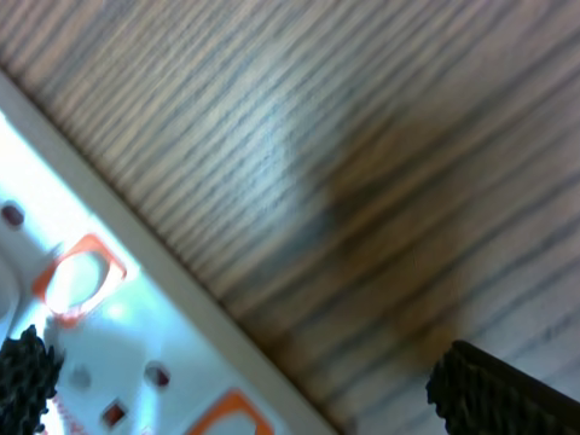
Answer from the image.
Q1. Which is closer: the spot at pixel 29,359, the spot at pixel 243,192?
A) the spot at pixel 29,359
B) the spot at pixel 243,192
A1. A

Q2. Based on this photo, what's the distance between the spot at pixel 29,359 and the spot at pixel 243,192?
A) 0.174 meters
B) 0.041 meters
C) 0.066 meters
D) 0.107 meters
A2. C

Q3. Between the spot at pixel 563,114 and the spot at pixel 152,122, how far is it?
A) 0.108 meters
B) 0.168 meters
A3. A

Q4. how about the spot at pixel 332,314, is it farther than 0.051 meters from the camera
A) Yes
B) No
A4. A

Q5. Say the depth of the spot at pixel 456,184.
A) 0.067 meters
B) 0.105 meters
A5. B

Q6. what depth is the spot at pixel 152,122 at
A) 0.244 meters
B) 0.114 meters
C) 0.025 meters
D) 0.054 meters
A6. B

